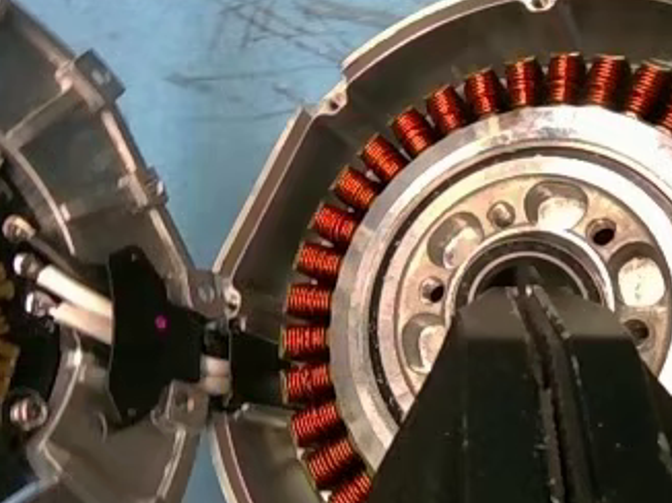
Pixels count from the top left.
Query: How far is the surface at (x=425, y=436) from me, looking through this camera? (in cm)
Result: 7.0 cm
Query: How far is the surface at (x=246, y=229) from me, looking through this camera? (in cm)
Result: 12.8 cm
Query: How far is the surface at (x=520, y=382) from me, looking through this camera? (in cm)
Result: 7.4 cm
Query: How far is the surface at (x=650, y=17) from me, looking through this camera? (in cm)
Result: 10.8 cm
